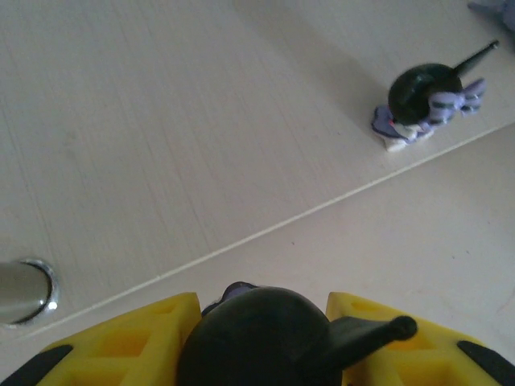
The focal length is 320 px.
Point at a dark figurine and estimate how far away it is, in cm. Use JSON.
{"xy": [259, 341], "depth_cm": 6.9}
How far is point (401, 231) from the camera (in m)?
0.245
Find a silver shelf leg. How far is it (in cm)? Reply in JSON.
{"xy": [24, 289], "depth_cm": 12.7}
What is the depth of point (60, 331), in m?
0.197
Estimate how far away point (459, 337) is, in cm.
6.4
